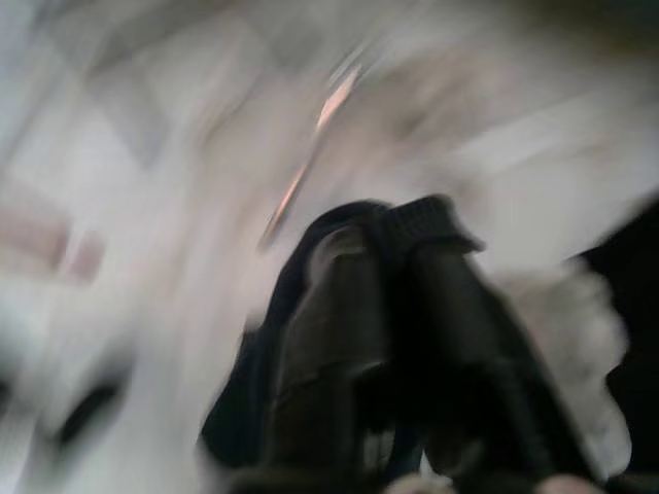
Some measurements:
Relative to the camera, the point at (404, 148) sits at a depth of 0.97 m.
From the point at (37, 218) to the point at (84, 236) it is 0.11 m.
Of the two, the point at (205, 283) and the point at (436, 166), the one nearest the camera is the point at (205, 283).
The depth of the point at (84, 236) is 0.85 m.
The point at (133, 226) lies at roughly 0.86 m from the camera.
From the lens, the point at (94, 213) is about 0.86 m away.
